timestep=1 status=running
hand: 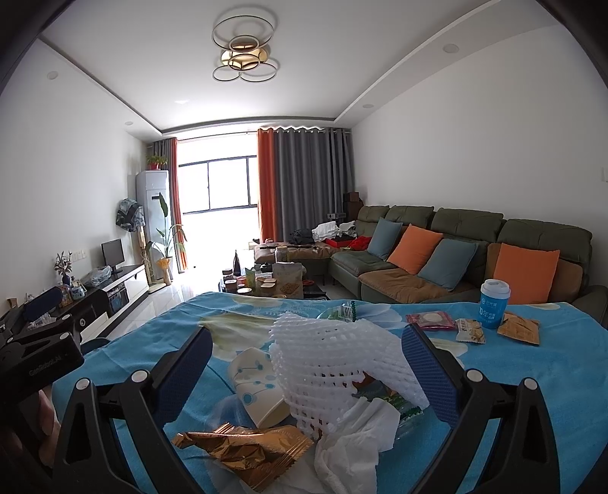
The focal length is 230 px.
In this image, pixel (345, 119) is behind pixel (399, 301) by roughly 1.95m.
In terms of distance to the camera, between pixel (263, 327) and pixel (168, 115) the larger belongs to pixel (168, 115).
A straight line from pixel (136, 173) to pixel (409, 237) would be 3.88m long.
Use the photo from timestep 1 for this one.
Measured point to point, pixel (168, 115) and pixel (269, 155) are 1.78m apart.
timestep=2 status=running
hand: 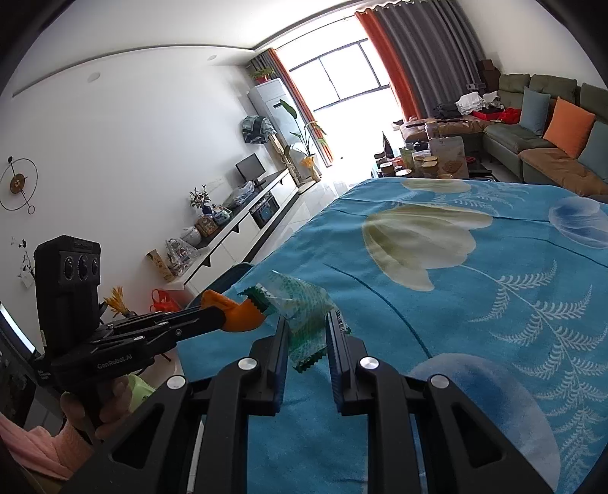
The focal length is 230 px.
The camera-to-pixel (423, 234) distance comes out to 0.24m.
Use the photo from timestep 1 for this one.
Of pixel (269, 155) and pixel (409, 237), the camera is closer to pixel (409, 237).
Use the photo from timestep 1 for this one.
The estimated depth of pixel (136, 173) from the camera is 2.78m.
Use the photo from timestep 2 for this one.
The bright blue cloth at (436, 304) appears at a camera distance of 0.17m.
